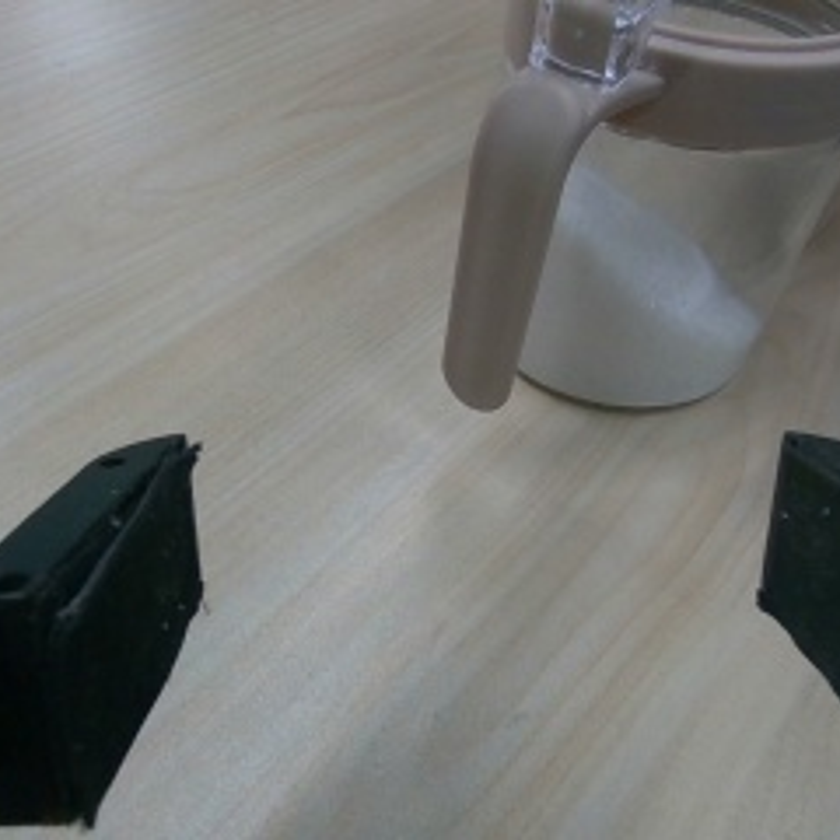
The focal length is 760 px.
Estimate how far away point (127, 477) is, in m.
0.084
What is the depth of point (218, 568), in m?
0.166
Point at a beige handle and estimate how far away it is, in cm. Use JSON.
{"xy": [544, 113], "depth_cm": 12.7}
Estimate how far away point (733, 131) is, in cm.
13.8
